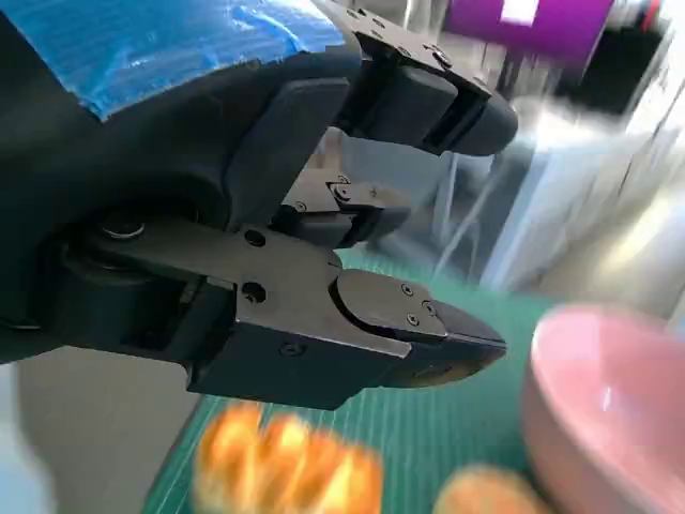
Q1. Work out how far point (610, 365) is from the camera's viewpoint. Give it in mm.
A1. 353 millimetres

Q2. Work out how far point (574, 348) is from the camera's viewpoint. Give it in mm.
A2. 343 millimetres

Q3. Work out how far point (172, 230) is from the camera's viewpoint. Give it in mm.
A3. 63 millimetres

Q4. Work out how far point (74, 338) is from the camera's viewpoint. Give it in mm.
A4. 63 millimetres

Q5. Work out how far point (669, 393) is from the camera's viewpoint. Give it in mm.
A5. 340 millimetres

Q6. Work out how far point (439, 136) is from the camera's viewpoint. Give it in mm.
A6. 110 millimetres

